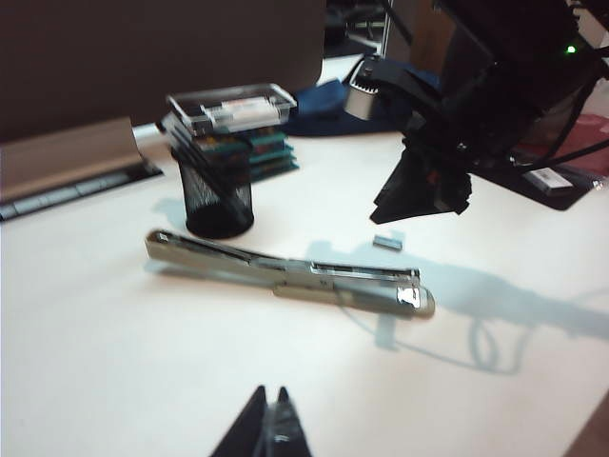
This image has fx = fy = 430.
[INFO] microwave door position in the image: no microwave door in view
[INFO] Euclidean distance the stapler at (x=284, y=270) to pixel (x=594, y=372): 29cm
[INFO] viewer distance to pixel (x=217, y=170): 48cm
